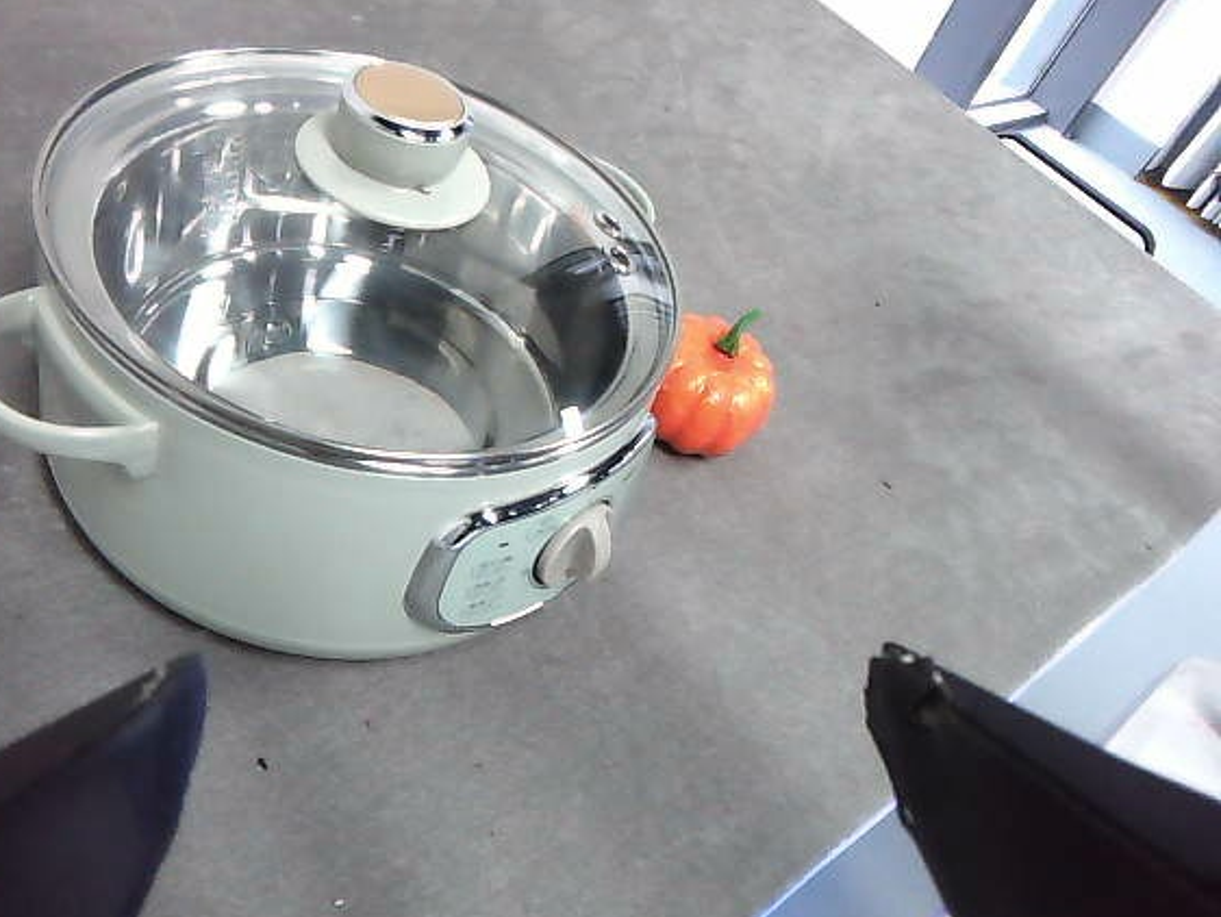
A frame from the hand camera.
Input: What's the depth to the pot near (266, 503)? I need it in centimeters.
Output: Somewhere near 32.0 centimeters.
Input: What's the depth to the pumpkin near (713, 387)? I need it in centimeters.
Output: Somewhere near 52.1 centimeters.
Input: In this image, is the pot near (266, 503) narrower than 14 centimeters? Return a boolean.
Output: false
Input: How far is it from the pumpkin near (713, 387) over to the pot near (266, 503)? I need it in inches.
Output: approx 10.9 inches
